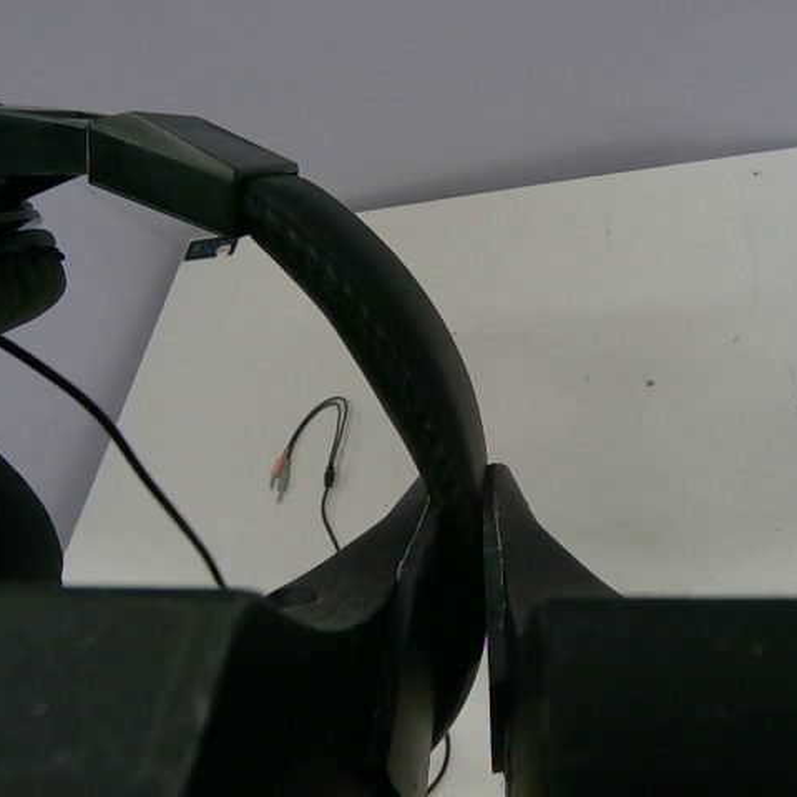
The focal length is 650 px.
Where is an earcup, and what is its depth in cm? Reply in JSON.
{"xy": [15, 274], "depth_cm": 11.9}
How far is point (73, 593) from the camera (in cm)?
3.3
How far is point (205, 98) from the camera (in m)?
0.660
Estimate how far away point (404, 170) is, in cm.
70.6
